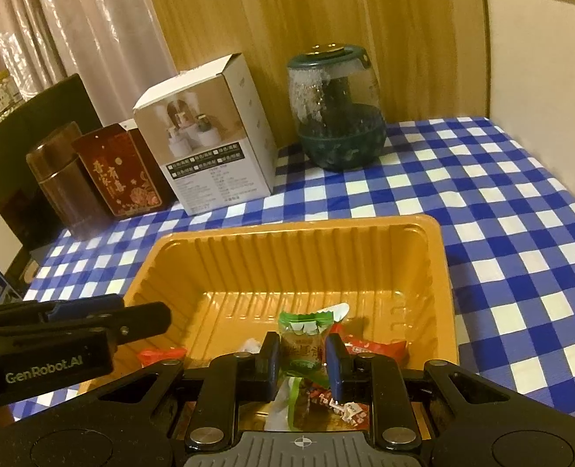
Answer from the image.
Determine whether the point at 95,336 is positioned farther from the camera than the point at 389,203. Answer in JSON. Answer: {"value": false}
Is it the point at 297,275 or the point at 267,198 that's farther from the camera? Answer in JSON. Answer: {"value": "point at 267,198"}
Looking at this photo, what's the depth of the point at 241,118 (centimeters)? Answer in JSON. Answer: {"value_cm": 37.2}
Does the gap between the lens and the point at 303,28 exceed 30 cm? Answer in JSON. Answer: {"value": true}
is the point at 218,292 closer than 20 cm to the camera
Answer in JSON. Answer: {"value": false}
The point at 95,336 is how far from the point at 241,118 (centimeters)? Answer in JSON. Answer: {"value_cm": 31.8}
Work out how far the point at 303,28 is from the point at 297,275. Report lengths in centimeters. Answer in JSON. Answer: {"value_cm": 36.1}
